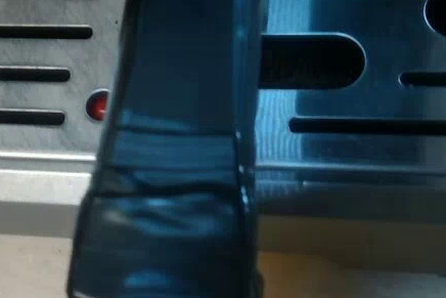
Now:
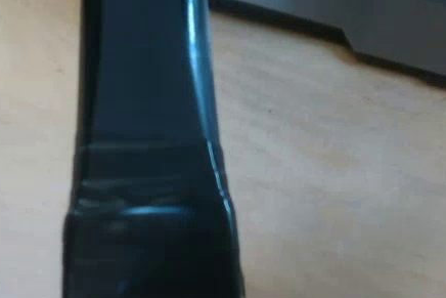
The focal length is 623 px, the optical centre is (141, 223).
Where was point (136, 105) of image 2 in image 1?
moved
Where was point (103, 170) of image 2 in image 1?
moved
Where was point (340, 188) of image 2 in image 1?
out of view
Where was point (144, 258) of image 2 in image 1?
moved
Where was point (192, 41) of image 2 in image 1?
moved
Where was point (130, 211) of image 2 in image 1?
moved
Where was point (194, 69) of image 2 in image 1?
moved
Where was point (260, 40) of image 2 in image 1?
hidden
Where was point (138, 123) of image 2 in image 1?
moved
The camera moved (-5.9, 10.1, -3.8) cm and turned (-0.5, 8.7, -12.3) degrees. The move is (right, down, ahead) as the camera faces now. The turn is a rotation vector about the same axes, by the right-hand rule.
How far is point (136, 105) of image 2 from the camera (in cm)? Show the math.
In image 1: it moved, so can't triangulate
Depth by eye ≈ 9.4 cm
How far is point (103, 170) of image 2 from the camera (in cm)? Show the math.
In image 1: it moved, so can't triangulate
Depth by eye ≈ 9.2 cm
